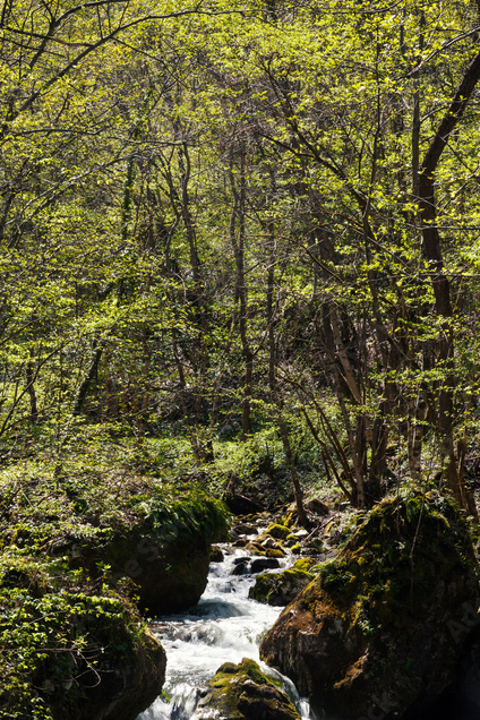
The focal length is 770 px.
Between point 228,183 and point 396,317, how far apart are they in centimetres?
1043

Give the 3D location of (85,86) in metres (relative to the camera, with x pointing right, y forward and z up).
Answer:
(-2.39, 12.04, 4.19)

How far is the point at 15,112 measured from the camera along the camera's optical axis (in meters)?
9.24

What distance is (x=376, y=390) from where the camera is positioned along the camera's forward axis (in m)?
15.2

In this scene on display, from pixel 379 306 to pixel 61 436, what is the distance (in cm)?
591

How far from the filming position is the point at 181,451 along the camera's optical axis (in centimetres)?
1567

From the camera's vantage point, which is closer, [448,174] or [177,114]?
[448,174]

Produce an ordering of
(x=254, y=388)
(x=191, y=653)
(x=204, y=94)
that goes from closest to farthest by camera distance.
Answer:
(x=191, y=653) → (x=204, y=94) → (x=254, y=388)

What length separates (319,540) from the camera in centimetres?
1664

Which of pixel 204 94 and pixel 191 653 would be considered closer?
pixel 191 653

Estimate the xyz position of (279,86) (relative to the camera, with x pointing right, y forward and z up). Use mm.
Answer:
(627, 13234, 4518)

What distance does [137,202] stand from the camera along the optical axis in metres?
19.6

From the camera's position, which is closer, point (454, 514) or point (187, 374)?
point (454, 514)

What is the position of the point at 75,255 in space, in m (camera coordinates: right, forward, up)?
(-2.72, 12.63, 1.71)

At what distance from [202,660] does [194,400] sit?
363 inches

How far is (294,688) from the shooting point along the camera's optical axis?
10.8 m

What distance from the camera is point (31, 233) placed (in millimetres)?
10895

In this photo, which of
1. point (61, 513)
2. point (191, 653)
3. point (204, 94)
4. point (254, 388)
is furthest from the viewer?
point (254, 388)

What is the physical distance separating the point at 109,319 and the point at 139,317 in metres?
1.47

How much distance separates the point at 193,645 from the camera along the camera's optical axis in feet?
38.9

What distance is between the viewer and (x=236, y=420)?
82.9 feet

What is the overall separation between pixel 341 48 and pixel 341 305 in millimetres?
5544

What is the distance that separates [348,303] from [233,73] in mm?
4600
